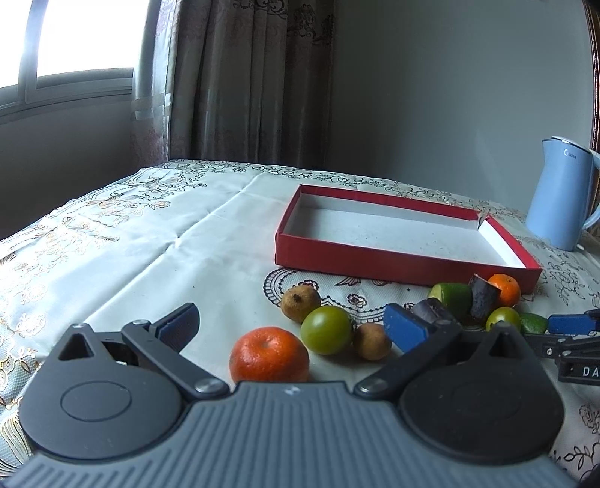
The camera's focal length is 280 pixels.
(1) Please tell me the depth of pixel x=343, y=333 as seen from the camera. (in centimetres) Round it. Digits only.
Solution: 17
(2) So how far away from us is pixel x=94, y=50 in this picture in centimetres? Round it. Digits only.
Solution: 55
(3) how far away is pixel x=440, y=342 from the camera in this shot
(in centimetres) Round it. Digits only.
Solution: 8
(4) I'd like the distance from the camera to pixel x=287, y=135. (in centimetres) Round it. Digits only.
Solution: 120
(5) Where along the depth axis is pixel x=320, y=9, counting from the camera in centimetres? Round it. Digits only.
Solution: 101
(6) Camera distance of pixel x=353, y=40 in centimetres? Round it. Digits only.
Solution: 107
